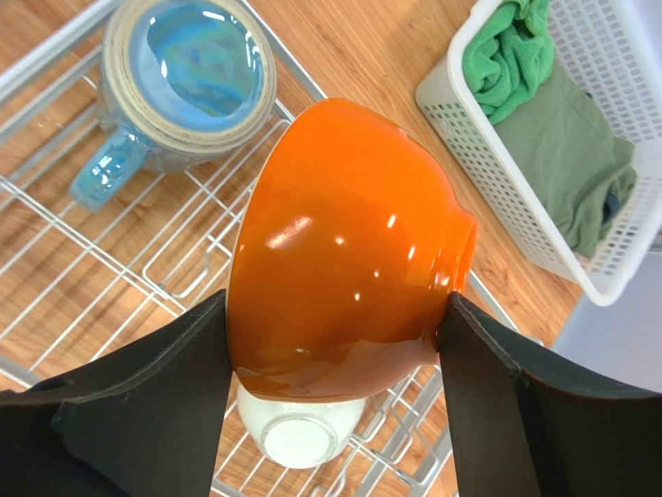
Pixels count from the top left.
Prompt: Say how far pixel (647,343) is from pixel (56,241).
A: 41cm
B: 70cm
Response: B

Prompt: What's the range from the camera to pixel (299,307)?
A: 25cm
B: 12cm
C: 50cm
Response: B

Prompt: checking depth order, pixel (442,71) or pixel (647,343) nearer the camera?
A: pixel (442,71)
B: pixel (647,343)
Response: A

Prompt: How far are pixel (605,81) and pixel (423,150) from each other?
A: 52cm
B: 27cm
Response: A

Prompt: how far away is pixel (56,241) from the camera in this shot
A: 67cm
B: 33cm
Response: B

